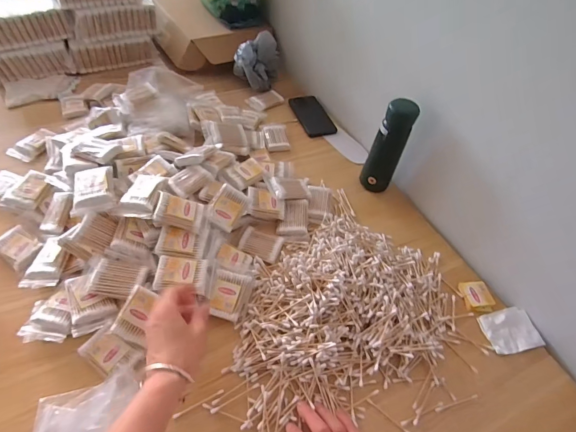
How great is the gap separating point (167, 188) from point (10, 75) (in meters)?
0.643

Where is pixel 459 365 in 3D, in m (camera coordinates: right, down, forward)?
(0.246, 0.215, 0.504)

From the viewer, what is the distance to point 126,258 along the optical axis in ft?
1.737

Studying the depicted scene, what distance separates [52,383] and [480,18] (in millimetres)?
763

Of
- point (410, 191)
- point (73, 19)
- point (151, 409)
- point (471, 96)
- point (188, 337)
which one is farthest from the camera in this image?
point (73, 19)

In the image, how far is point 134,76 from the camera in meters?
0.814

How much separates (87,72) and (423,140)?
0.854 metres

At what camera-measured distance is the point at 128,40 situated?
91.8 cm

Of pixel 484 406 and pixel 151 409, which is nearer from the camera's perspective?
pixel 151 409

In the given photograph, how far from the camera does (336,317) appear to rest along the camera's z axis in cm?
51.4

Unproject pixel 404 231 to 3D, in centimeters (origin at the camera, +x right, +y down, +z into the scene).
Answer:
(22.3, 3.0, 67.3)

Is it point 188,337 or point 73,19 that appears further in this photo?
point 73,19

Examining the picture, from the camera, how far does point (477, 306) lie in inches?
21.75

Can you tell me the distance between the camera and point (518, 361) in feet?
1.681

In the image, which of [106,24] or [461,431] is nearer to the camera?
[461,431]

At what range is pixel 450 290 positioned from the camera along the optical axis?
0.580m

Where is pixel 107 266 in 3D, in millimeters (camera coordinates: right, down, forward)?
(-264, 73, 499)

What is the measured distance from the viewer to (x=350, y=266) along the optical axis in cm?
54.7

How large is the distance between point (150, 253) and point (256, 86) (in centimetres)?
54.2

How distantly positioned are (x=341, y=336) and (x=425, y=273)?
0.197 m

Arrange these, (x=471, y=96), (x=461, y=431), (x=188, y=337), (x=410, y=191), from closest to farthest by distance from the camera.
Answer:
(x=188, y=337) → (x=461, y=431) → (x=471, y=96) → (x=410, y=191)

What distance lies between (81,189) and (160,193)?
4.74 inches

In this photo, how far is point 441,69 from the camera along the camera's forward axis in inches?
22.38
